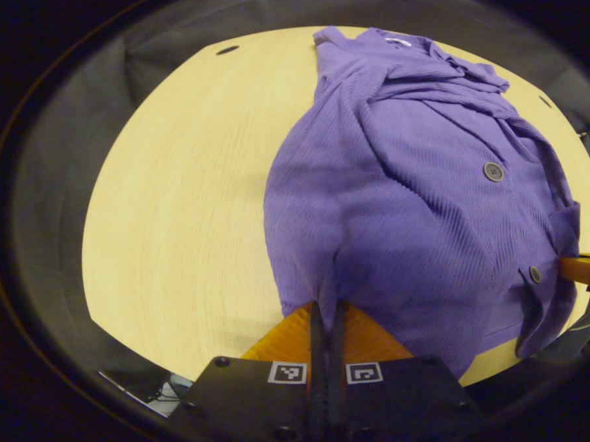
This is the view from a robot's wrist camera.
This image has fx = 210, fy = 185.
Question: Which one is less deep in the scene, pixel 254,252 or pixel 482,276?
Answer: Pixel 482,276

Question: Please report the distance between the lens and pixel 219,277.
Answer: 169 mm

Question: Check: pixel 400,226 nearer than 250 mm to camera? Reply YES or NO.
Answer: YES

